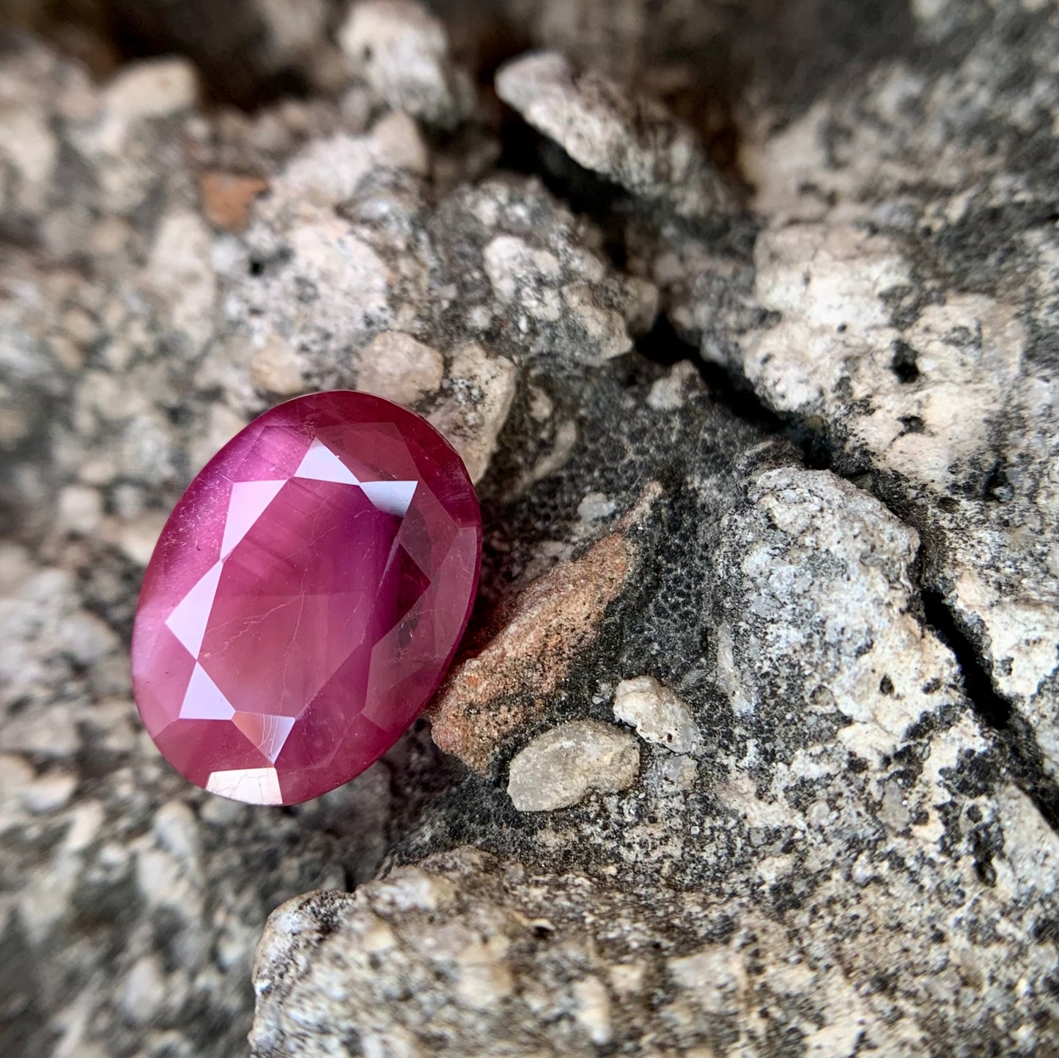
<question>Tell me if the faceted gemstone at 304,598 is wider than 20 millimeters.</question>
<answer>no</answer>
<question>I want to know how far the faceted gemstone at 304,598 is from the camera. [millimeters] Digits only.</question>
<answer>32</answer>
